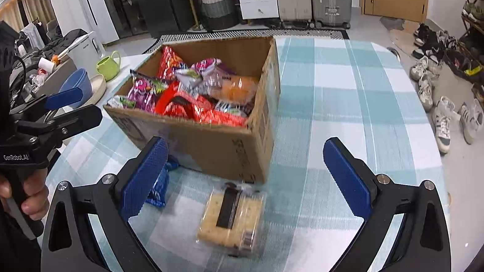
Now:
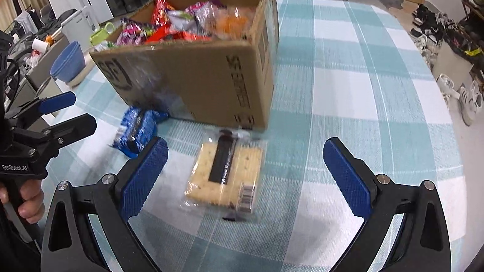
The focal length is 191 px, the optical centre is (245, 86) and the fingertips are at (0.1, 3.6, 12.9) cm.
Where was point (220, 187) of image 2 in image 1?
[226, 231]
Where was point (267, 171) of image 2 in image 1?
[266, 218]
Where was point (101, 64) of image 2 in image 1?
[115, 117]
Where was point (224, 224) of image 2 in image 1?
[229, 260]
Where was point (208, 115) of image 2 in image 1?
[214, 169]
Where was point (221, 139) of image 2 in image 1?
[227, 191]
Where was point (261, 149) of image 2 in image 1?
[261, 201]
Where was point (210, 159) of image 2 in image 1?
[217, 208]
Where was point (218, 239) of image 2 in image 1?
[224, 271]
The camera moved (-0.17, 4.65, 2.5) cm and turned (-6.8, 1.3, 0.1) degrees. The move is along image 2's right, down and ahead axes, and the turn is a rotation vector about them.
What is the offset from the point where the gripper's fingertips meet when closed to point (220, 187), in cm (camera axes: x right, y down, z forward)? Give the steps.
Same point in image 1: (226, 231)
Lens distortion: too large to triangulate
Depth by eye ≈ 15.0 cm
Right of the camera ≈ -2.3 cm
Down from the camera ≈ 8.9 cm
From the fingertips = (right, down, depth) - fingertips = (-2.3, 8.9, 15.0) - (0.1, 3.6, 12.9) = (-2.4, 5.3, 2.1) cm
Is that point where the fingertips would close? no
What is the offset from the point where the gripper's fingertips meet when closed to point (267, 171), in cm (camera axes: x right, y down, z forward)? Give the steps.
Same point in image 1: (266, 218)
Lens distortion: too large to triangulate
Depth by eye ≈ 17.1 cm
Right of the camera ≈ 2.2 cm
Down from the camera ≈ 8.3 cm
From the fingertips = (right, down, depth) - fingertips = (2.2, 8.3, 17.1) - (0.1, 3.6, 12.9) = (2.1, 4.7, 4.2) cm
Is that point where the fingertips would close? no
